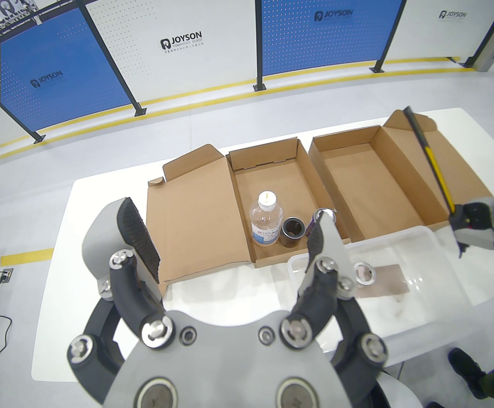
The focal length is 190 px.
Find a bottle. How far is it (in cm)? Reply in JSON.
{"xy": [264, 220], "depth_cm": 35.0}
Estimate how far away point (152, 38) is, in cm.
165.6
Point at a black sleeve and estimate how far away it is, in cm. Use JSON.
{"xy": [291, 232], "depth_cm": 42.4}
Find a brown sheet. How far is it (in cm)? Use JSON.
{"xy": [385, 280], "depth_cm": 39.3}
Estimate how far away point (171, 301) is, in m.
0.426
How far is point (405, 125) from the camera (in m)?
0.531
